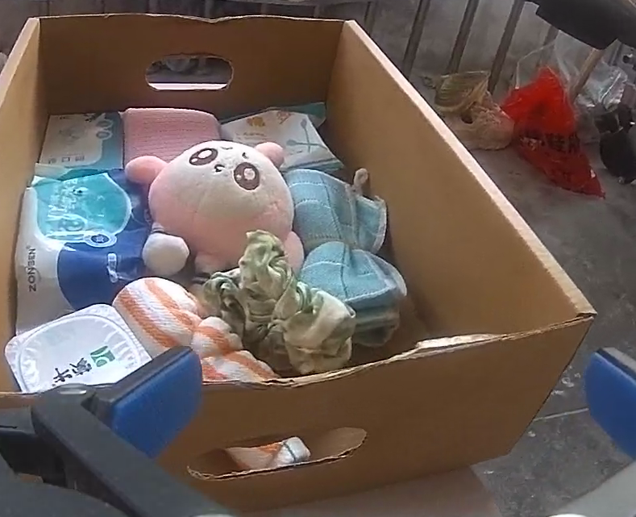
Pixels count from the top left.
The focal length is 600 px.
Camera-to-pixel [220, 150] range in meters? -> It's 0.384 meters away.
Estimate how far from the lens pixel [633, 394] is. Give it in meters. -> Looks like 0.096 meters.
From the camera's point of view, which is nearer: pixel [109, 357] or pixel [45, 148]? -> It looks like pixel [109, 357] is nearer.
